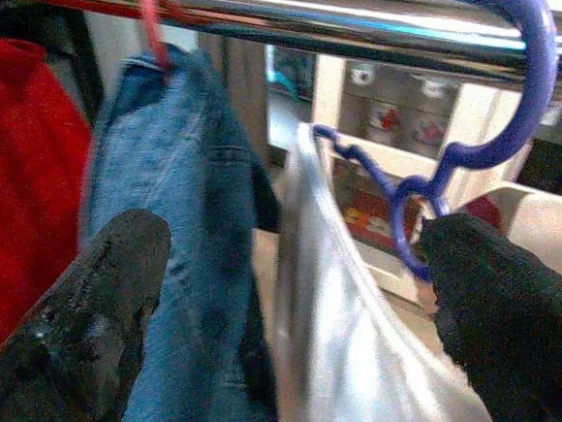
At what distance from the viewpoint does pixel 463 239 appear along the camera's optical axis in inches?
3.49

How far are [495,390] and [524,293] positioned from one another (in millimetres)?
21

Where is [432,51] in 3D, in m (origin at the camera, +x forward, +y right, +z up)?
(0.122, 0.047, 0.050)

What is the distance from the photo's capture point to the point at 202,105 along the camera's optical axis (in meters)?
0.222

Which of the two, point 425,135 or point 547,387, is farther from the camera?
point 425,135

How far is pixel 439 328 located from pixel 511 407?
2.5cm

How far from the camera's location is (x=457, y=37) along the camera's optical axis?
0.117 meters

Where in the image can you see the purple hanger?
[540,63]

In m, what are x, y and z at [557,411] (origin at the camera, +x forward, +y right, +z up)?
(0.063, 0.043, -0.031)

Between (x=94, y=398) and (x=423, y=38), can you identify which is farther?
(x=423, y=38)

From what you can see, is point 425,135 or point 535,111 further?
point 425,135

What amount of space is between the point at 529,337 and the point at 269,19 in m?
0.127

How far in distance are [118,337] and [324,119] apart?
89.5 centimetres

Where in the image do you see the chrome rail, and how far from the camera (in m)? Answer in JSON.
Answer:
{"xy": [347, 27], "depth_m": 0.130}

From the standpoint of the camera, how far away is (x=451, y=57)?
0.396 ft

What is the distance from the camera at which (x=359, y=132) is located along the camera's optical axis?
98.5 centimetres

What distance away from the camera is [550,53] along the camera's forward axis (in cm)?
10.8

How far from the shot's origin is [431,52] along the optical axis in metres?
0.122

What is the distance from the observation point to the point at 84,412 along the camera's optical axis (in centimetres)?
6.1
